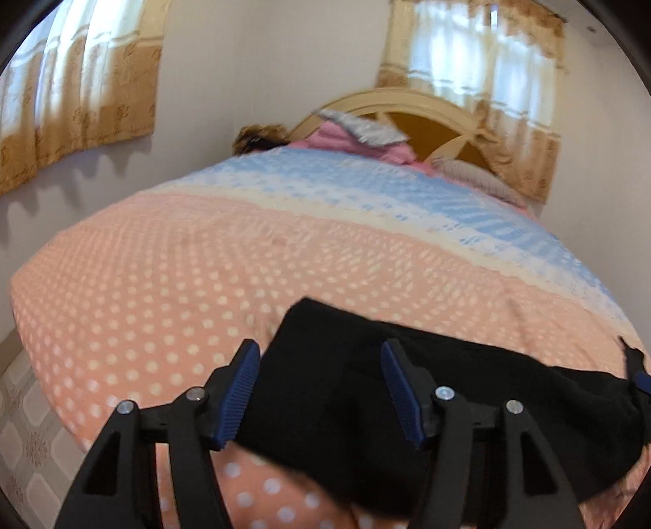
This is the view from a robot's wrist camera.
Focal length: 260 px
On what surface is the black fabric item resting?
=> On a bed
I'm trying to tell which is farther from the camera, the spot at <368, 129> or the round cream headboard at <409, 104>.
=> The round cream headboard.
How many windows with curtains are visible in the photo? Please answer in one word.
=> Two
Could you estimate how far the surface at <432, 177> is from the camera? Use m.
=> Around 1.117 m.
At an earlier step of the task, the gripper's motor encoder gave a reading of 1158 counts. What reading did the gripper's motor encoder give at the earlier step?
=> The gripper's motor encoder gave a reading of 1158 counts.
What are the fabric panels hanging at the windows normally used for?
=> Covering windows and blocking light
